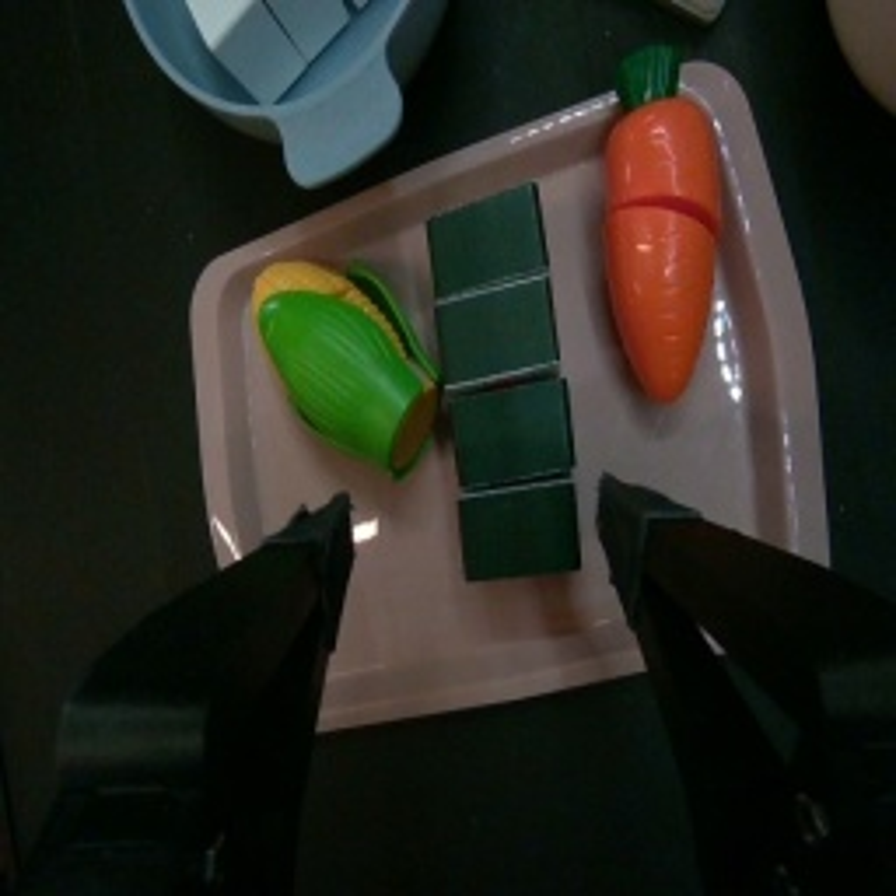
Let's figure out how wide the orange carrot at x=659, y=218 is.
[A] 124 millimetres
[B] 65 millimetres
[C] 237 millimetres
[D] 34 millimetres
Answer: [D] 34 millimetres
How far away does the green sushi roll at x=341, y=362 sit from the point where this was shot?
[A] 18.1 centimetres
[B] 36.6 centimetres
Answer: [A] 18.1 centimetres
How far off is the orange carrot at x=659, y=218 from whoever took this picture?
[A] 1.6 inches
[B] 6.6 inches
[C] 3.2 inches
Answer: [B] 6.6 inches
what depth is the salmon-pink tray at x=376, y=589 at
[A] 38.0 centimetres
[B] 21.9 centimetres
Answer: [B] 21.9 centimetres
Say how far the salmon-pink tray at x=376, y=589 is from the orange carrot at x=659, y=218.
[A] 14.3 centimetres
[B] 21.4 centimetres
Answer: [A] 14.3 centimetres
